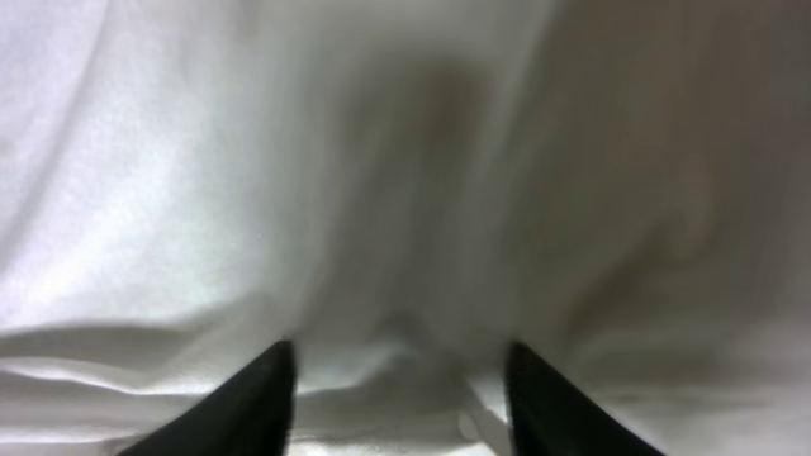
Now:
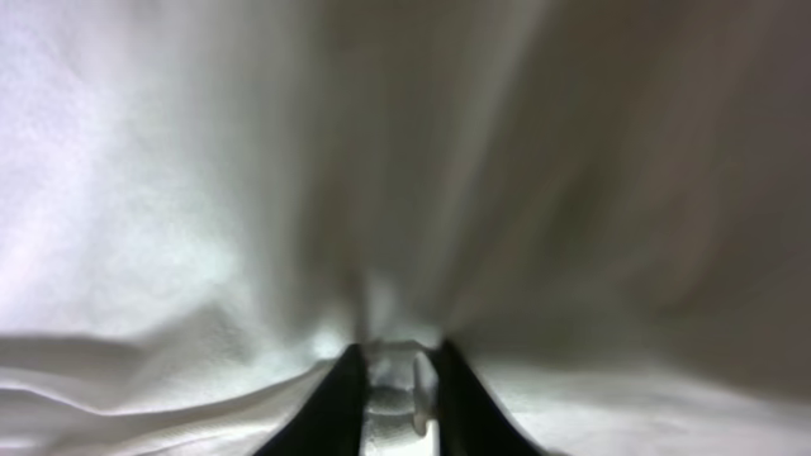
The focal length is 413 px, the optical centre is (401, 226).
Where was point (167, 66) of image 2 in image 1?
[253, 75]
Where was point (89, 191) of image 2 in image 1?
[167, 179]
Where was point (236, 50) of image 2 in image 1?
[309, 63]
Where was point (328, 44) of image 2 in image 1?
[382, 59]
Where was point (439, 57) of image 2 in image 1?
[466, 67]
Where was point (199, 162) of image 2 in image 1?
[267, 152]
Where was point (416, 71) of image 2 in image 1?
[449, 77]
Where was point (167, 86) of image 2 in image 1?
[251, 91]
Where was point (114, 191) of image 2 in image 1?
[189, 179]
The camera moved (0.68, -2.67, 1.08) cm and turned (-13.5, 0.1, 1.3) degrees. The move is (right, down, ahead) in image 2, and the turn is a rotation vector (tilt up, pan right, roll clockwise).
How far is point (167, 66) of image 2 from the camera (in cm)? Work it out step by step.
Match in image 1: (253, 75)
Lens distortion: small
Without the rotation = (253, 75) rotated by (13.5, -0.1, -1.3) degrees = (228, -44)
Shift in y = -44 − 66 = -110 px
Pixels from centre = -44 − 226 = -270 px
Depth = (focal length × move down − pixels from centre × move ahead) / shift = (413 × (-2.67) − (-270) × 1.08) / (-110) = (-1102.71 − (-291.6)) / (-110) = -811.11 / (-110) = 7.4 cm
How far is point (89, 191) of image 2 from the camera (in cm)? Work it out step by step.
Match in image 1: (167, 179)
Lens distortion: small
Without the rotation = (167, 179) rotated by (13.5, -0.1, -1.3) degrees = (151, 81)
Shift in y = 81 − 191 = -110 px
Pixels from centre = 81 − 226 = -145 px
Depth = (focal length × move down − pixels from centre × move ahead) / shift = (413 × (-2.67) − (-145) × 1.08) / (-110) = (-1102.71 − (-156.6)) / (-110) = -946.11 / (-110) = 8.6 cm
